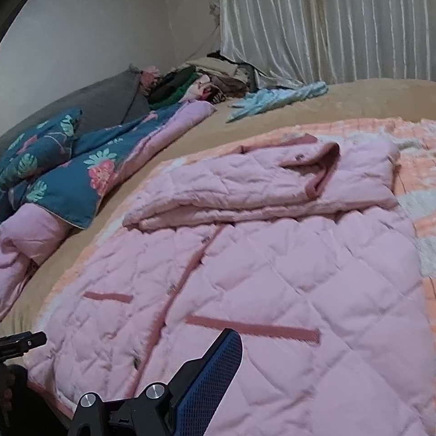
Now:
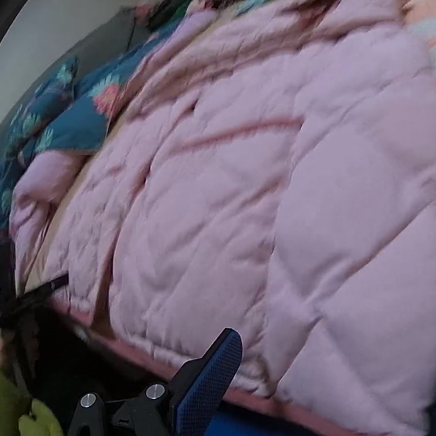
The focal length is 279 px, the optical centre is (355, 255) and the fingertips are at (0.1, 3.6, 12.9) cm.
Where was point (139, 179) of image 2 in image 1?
[154, 327]
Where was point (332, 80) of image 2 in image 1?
[342, 291]
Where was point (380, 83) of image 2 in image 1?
[381, 309]
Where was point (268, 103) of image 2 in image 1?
[285, 299]
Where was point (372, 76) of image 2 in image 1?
[374, 300]
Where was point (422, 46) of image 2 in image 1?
[412, 247]
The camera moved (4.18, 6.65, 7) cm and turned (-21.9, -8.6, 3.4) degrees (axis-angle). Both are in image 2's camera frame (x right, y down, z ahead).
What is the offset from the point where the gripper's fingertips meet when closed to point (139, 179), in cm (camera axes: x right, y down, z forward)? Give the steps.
Same point in image 1: (154, 327)
Lens distortion: too large to triangulate
Depth by eye ≈ 20.6 cm
Right of the camera ≈ -21.4 cm
Down from the camera ≈ -7.5 cm
Offset = (right, down, depth) − fingertips = (-21.4, -7.5, 20.6) − (0.1, 3.6, 12.9) = (-21.5, -11.1, 7.7) cm
If I closed now, would that point be between the fingertips? no
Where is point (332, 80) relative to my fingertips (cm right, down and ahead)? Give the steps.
Same point in image 1: (342, 291)
Lens distortion: too large to triangulate
Depth by eye ≈ 17.9 cm
Right of the camera ≈ -1.7 cm
Down from the camera ≈ -13.2 cm
Offset = (right, down, depth) − fingertips = (-1.7, -13.2, 17.9) − (0.1, 3.6, 12.9) = (-1.8, -16.8, 5.0) cm
If I closed now, would that point be between the fingertips? no
